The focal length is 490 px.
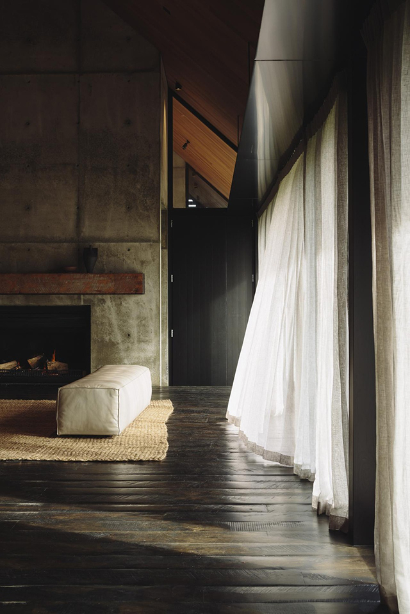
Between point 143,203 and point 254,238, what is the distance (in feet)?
5.40

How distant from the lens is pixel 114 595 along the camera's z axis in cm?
178

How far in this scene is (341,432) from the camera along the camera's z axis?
93.9 inches

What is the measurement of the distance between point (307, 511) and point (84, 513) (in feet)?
3.75

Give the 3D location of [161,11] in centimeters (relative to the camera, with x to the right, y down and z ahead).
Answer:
(-49, -336, 562)

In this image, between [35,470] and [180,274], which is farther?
[180,274]

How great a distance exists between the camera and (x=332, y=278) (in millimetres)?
2715

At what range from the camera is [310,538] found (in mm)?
2225

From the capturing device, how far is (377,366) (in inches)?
75.7

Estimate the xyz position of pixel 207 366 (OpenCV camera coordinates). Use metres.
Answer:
(0.03, 0.86, 7.06)

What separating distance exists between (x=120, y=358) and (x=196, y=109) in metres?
3.75

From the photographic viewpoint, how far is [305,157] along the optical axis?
3336mm

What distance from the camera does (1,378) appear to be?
6773 millimetres

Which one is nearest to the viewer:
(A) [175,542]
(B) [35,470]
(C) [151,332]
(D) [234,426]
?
(A) [175,542]

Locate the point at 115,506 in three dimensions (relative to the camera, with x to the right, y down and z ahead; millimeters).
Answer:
(-469, 1047, 2596)

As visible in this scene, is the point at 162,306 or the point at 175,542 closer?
the point at 175,542

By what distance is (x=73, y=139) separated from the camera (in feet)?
22.1

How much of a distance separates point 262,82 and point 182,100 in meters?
5.18

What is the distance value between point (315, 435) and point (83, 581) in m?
1.66

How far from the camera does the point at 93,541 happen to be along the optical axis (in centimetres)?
220

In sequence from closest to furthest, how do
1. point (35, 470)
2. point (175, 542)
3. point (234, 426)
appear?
point (175, 542) < point (35, 470) < point (234, 426)

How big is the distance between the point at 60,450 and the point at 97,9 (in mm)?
6057
